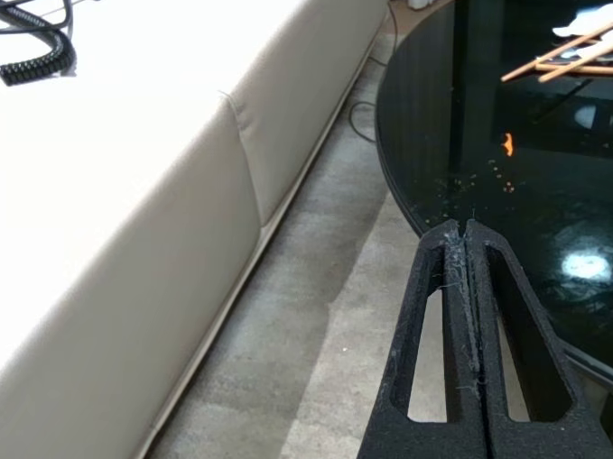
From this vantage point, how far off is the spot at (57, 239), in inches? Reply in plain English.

It's 26 in away.

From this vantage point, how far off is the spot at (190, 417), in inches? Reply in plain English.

It's 37 in away.

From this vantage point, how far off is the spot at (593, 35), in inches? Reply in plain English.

It's 30 in away.

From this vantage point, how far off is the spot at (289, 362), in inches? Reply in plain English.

It's 39 in away.

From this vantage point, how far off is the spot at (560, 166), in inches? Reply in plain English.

It's 23 in away.

